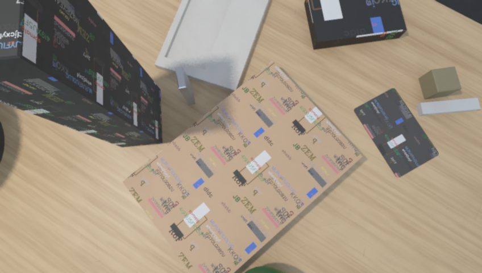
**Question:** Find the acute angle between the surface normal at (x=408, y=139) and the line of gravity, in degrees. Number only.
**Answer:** 0

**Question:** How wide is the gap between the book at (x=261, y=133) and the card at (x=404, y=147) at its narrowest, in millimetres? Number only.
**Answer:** 30

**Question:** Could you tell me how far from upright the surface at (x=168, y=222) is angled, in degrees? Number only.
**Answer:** 90

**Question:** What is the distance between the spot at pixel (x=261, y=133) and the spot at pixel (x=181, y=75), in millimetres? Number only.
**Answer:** 94

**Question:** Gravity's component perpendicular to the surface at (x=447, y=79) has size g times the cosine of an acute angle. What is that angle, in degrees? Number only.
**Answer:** 0

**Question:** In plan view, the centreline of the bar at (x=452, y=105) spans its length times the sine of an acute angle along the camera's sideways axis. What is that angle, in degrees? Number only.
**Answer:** 89

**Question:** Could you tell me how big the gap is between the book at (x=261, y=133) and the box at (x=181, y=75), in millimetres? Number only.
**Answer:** 24

